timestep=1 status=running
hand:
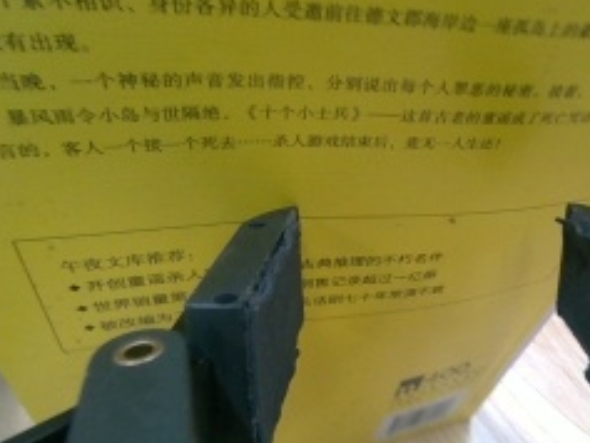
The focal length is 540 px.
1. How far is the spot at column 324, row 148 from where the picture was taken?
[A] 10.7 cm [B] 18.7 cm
[A]
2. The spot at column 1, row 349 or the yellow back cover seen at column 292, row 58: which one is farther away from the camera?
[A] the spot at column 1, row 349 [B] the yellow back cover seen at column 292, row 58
[A]
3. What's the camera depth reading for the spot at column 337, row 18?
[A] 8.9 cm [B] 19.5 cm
[A]
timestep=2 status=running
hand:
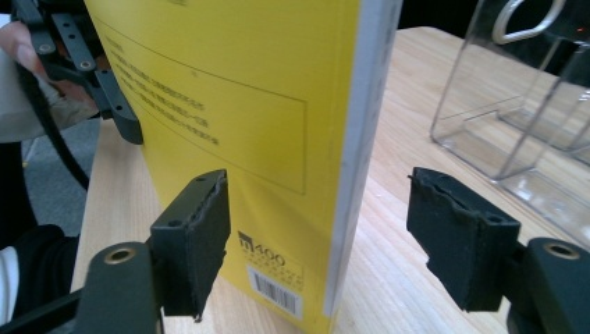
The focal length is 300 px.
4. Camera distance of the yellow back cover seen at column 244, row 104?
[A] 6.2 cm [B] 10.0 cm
[B]
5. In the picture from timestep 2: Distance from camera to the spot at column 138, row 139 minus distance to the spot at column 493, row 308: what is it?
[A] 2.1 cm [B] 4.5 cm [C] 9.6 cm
[C]
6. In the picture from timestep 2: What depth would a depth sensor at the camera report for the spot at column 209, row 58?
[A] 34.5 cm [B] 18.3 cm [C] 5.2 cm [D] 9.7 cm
[D]
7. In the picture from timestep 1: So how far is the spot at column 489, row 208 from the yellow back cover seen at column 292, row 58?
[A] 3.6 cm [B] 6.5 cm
[B]
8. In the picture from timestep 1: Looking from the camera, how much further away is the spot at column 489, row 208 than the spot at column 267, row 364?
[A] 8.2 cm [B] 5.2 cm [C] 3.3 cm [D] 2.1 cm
[B]
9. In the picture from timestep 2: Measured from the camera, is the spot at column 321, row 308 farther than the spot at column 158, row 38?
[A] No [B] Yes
[B]
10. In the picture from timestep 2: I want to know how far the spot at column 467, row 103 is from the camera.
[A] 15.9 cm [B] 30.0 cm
[B]
